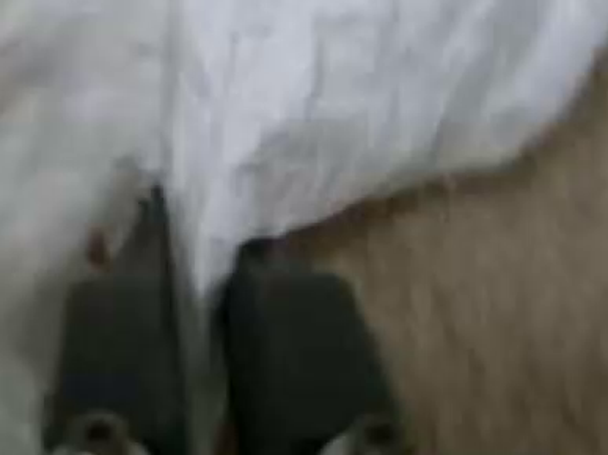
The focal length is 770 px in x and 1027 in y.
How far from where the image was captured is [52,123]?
127 mm

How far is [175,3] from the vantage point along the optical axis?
13.4 cm

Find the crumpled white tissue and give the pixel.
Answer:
(357, 33)

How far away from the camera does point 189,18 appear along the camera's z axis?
0.133 m

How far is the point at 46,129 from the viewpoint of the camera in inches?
4.98

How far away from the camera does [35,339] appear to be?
0.401 feet

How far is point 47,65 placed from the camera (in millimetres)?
128
